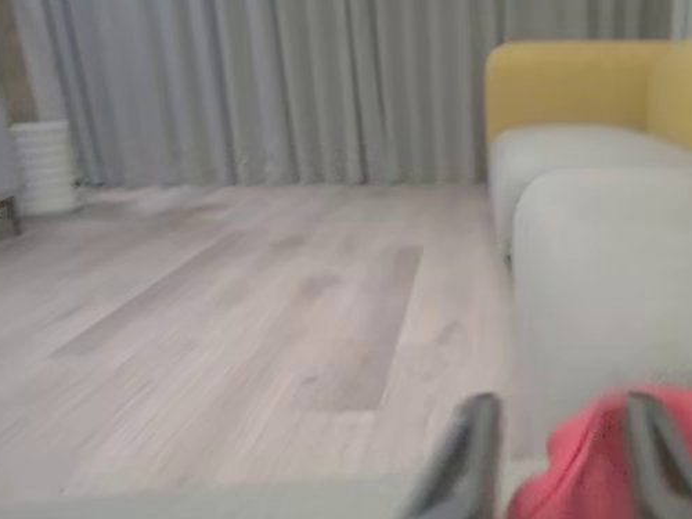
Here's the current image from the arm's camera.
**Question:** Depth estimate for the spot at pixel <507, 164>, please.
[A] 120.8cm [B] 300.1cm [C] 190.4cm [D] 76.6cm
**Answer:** C

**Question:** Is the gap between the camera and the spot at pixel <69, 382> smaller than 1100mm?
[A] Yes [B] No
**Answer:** B

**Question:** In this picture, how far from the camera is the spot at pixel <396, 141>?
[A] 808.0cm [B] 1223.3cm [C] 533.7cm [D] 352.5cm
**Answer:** D

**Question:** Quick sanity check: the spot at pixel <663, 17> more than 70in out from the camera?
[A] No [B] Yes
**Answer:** B

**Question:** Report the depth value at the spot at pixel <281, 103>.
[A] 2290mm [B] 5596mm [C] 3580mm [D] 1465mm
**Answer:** C

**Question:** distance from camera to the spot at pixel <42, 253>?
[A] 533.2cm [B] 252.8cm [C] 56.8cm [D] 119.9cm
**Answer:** B

